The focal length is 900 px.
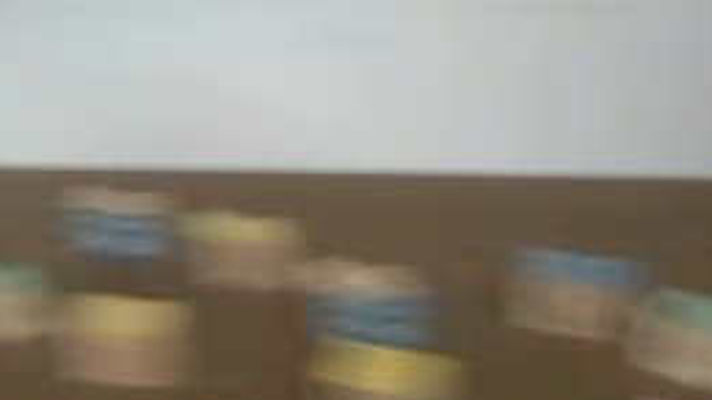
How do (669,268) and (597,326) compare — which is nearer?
(597,326)

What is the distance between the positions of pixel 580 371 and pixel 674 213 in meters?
0.187

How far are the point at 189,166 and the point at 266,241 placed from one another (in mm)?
137

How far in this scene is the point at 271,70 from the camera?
2.044ft

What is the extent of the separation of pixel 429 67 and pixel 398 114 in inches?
1.54

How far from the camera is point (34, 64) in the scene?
63.2 cm

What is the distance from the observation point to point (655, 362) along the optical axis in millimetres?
439

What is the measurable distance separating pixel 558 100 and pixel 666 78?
66 millimetres

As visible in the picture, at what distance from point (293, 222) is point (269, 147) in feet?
0.302

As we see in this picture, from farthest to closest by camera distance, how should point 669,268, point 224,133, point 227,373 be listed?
point 224,133
point 669,268
point 227,373

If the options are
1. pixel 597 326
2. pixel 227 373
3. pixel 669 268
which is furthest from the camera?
pixel 669 268

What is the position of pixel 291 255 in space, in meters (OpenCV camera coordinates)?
(-0.040, 0.033, 0.539)

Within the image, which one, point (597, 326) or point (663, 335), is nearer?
point (663, 335)

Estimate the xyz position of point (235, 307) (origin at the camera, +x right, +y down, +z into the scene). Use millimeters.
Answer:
(-66, 59, 483)

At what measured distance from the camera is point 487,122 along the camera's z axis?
631 millimetres

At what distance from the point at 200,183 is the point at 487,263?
0.216 meters

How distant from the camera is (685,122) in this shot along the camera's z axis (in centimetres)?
62.3

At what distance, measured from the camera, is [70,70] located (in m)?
0.632

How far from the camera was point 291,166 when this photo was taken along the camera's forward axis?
65.5cm

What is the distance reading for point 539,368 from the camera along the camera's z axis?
17.30 inches

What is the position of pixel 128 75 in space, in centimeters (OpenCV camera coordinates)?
(-16.5, -9.0, 63.2)

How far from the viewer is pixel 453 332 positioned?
465mm
